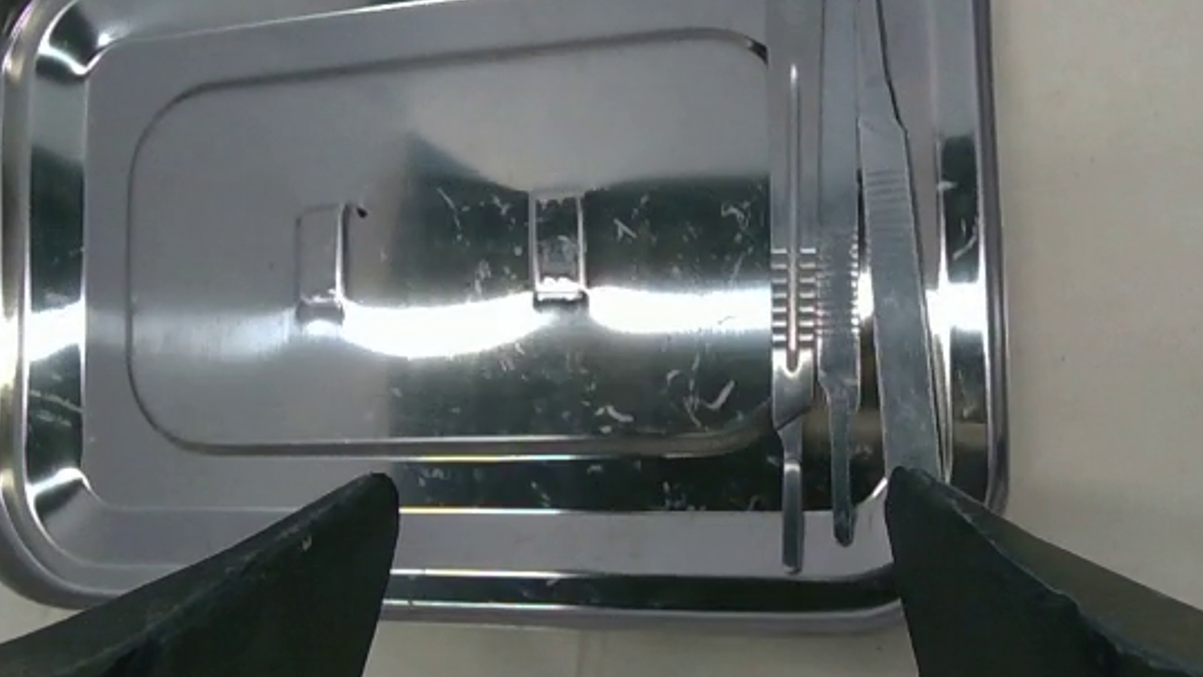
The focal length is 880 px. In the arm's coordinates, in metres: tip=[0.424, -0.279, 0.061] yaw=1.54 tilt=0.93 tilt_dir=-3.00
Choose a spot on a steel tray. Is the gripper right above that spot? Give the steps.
Steel tray: at (28, 245)
Where the gripper would land: (692, 468)
Offset right in the image ≈ -0.175 m
Offset up in the image ≈ 0.053 m
Image right, in the arm's axes = (cos(yaw), sin(yaw)) = (cos(1.54), sin(1.54)) = (0.031, 1.000)
Image up, in the arm's axes = (-sin(yaw), cos(yaw)) = (-1.000, 0.031)
Move = offset right * image right + offset up * image up = -0.175 * (0.031, 1.000) + 0.053 * (-1.000, 0.031) = (-0.058, -0.173) m
Target = tip + move = (0.424, -0.279) + (-0.058, -0.173) = (0.366, -0.452) m
Length of the move = sqrt((-0.058)^2 + (-0.173)^2) = 0.182 m
Lined up (within 0.02 m)? 0.182 >= 0.02, so no
